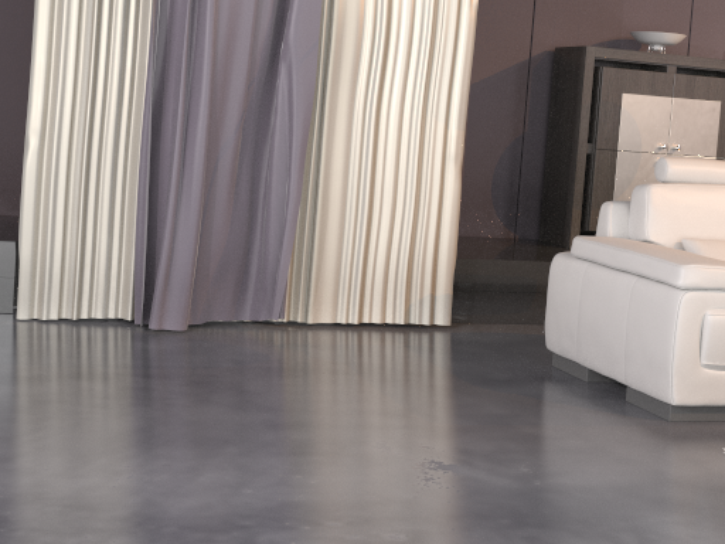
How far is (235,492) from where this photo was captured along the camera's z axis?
3100 mm

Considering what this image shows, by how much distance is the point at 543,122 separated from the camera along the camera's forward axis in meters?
6.94

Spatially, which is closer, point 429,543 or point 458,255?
point 429,543

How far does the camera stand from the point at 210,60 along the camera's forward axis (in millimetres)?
4951

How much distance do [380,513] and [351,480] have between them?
25 cm

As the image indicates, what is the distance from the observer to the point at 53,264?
16.6 feet

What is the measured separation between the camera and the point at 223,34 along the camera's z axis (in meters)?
4.98

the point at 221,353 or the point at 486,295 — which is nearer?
the point at 221,353

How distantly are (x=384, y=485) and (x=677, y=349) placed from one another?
4.42 feet

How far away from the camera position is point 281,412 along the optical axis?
12.8 feet

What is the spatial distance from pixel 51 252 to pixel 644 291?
7.69 feet

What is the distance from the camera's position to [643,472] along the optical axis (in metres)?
3.57

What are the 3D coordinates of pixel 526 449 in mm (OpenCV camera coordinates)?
(476, 514, 3707)

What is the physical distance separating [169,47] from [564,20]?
2738mm

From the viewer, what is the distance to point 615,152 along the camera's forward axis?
6647mm

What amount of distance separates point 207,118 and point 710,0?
140 inches

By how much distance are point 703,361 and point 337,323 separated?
187cm

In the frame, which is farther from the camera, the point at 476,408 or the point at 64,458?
the point at 476,408

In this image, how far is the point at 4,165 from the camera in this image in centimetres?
607

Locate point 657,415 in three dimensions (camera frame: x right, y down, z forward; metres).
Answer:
(0.99, 0.48, 4.27)

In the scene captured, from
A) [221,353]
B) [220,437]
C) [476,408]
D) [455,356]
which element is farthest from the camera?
[455,356]

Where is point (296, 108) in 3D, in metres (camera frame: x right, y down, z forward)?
(-0.27, -0.67, 5.14)

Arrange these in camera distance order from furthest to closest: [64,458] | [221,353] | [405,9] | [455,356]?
[405,9] > [455,356] > [221,353] > [64,458]
